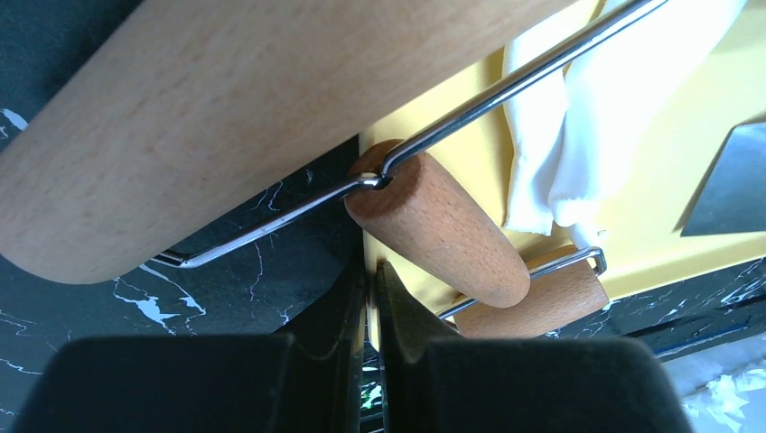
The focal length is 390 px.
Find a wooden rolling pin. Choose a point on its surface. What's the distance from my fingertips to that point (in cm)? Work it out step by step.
Where the fingertips would meet: at (369, 266), depth ≈ 14.9 cm
Wooden rolling pin: at (421, 214), depth ≈ 7.9 cm
Forward = object depth - fingertip depth = 7.9 - 14.9 = -7.0 cm
Right of the fingertips ≈ 1.2 cm
Down from the fingertips ≈ -1.9 cm
Straight-line distance = √(forward² + right² + down²) = √((-7.0)² + 1.2² + (-1.9)²) = 7.4 cm
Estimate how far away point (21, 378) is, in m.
0.144
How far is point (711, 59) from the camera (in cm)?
11.8
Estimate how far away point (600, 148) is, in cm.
10.4
